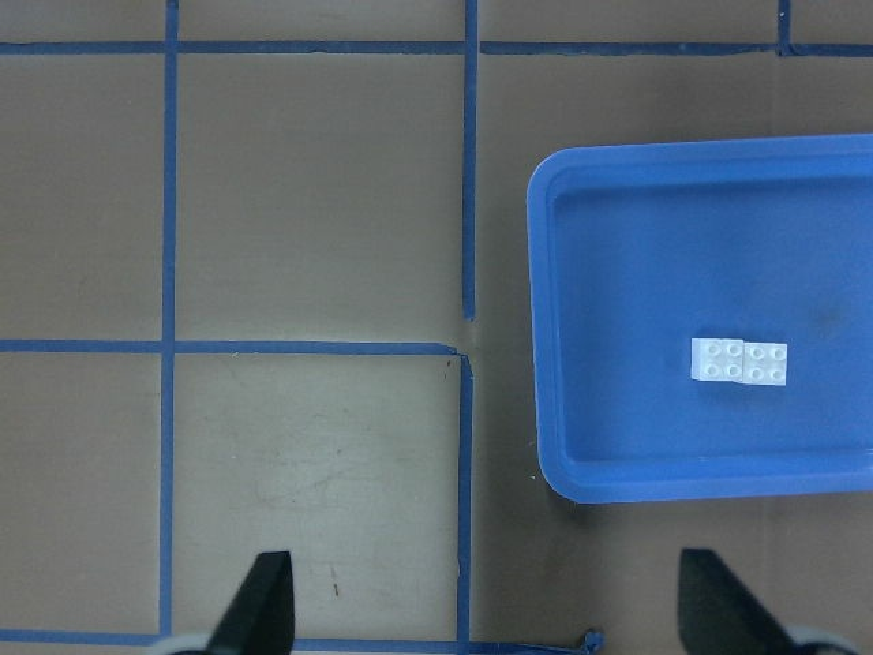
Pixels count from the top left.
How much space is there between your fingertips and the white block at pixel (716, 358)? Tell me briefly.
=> Around 0.378 m, I'd say.
